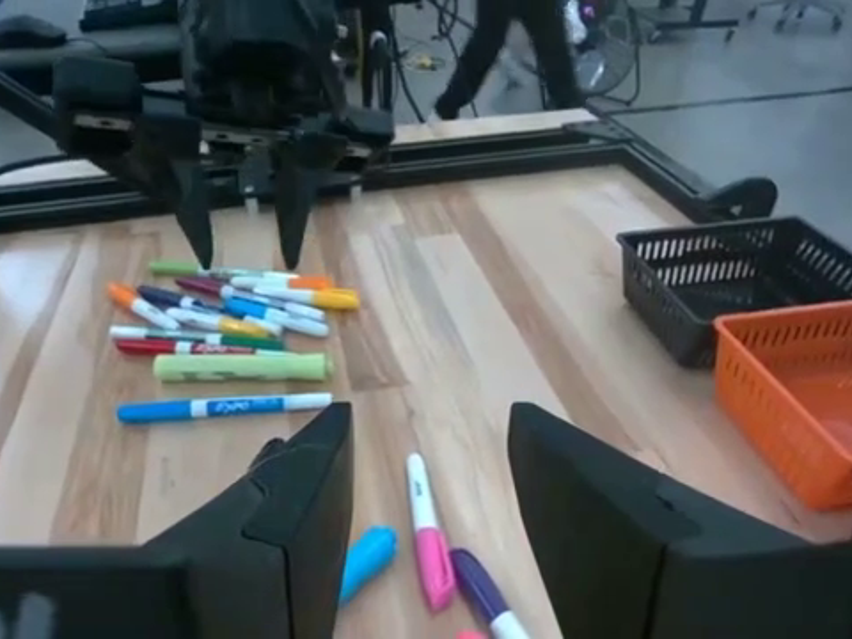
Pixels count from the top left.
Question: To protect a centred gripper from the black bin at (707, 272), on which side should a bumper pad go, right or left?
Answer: Right.

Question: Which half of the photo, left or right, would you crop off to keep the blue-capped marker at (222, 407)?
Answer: Right.

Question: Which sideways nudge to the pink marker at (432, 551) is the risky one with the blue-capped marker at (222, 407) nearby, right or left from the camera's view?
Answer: Left.

